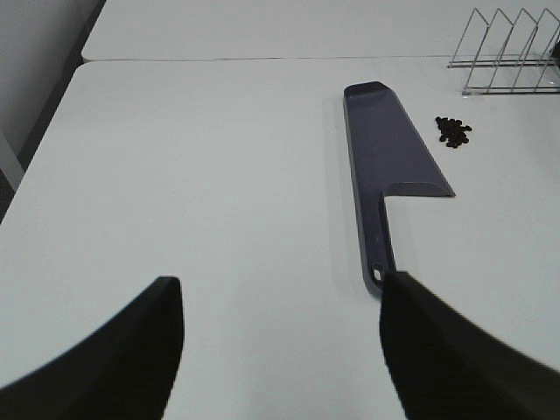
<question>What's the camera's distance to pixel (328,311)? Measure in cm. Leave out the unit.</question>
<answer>36.7</answer>
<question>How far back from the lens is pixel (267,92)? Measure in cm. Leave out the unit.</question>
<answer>57.5</answer>
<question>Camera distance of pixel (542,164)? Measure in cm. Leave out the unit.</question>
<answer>48.5</answer>
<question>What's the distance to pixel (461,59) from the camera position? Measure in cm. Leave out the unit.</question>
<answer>62.6</answer>
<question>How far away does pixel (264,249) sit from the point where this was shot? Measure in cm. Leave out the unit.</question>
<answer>41.0</answer>
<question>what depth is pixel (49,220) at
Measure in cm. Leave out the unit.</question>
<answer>43.2</answer>
